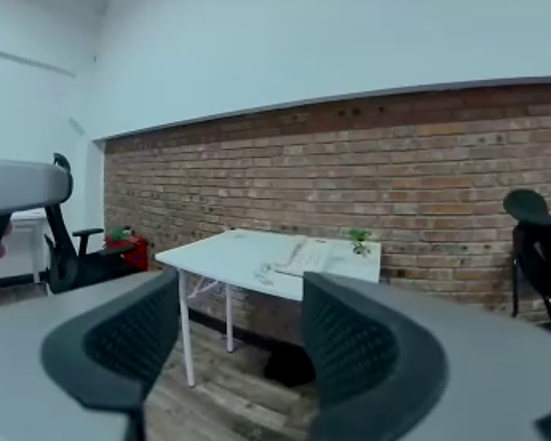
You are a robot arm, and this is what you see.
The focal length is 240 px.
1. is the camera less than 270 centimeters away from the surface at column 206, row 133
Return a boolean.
true
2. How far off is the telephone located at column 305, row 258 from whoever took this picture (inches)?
Around 32.9 inches.
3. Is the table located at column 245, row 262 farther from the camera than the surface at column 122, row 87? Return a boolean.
false
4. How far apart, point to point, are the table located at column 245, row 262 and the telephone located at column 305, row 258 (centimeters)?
Around 21.8 centimeters.
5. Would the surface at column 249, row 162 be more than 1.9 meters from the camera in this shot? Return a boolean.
false
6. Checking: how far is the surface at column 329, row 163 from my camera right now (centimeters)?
That's 115.4 centimeters.
